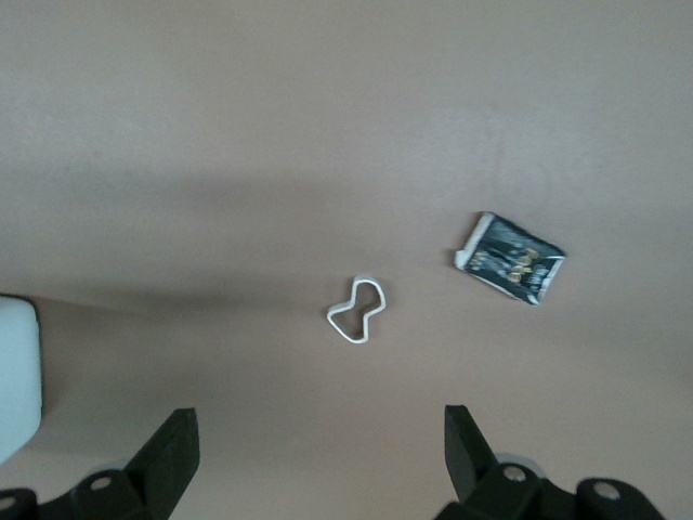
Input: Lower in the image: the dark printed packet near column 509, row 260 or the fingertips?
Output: The fingertips are lower in the image.
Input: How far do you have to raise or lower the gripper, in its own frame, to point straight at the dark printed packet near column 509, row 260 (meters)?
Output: The up/down move of the end effector in its own frame that lines it up with the dark printed packet near column 509, row 260 is 0.040 meters up.
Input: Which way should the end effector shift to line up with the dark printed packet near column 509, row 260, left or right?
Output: To bring the tool in line with the dark printed packet near column 509, row 260, nudge it right.
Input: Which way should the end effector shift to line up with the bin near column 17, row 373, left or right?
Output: To bring the tool in line with the bin near column 17, row 373, nudge it left.
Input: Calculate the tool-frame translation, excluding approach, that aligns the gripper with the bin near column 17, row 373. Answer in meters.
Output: The in-plane displacement from the gripper axis to the bin near column 17, row 373 amounts to 0.277 meters left and 0.061 meters down.
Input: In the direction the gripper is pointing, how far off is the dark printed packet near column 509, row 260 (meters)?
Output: The axial distance from the jaws to the dark printed packet near column 509, row 260 is 0.178 meters.
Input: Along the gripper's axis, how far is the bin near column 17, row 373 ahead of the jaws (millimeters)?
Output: Measured along the approach axis, the fingertips are short of the bin near column 17, row 373 by 196 millimeters.
